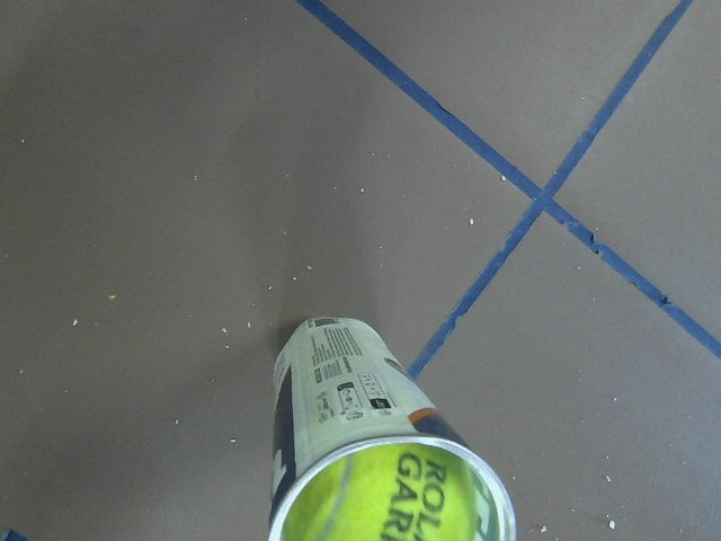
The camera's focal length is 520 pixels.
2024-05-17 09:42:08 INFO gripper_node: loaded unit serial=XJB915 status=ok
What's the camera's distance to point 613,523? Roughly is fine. 408 mm
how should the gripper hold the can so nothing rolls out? Grip the sides gently, keep the open end up.
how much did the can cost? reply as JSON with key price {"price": "can't tell from the photo"}
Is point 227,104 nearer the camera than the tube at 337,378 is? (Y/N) N
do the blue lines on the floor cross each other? Yes, two of them cross toward the right side.
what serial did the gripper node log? XJB915
